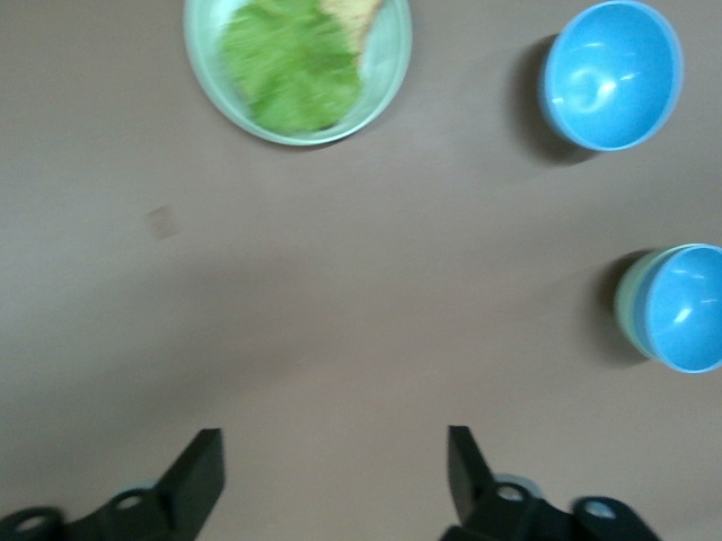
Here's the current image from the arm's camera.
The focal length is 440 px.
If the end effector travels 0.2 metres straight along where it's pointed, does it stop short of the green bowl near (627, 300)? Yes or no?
yes

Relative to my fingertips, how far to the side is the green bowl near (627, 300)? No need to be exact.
Should be 0.30 metres to the right.

